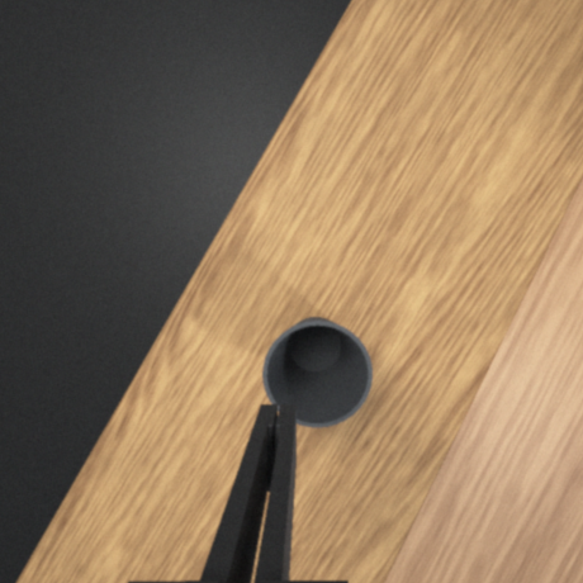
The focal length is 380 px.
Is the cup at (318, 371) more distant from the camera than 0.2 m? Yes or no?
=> Yes
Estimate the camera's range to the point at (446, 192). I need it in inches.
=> It's 12.3 in away.
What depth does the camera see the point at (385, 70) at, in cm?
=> Roughly 30.6 cm.
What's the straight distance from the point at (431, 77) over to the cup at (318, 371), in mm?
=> Approximately 261 mm.
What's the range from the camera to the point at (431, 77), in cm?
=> I'd say 30.5 cm.
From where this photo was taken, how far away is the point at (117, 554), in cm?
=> Its depth is about 35.7 cm.
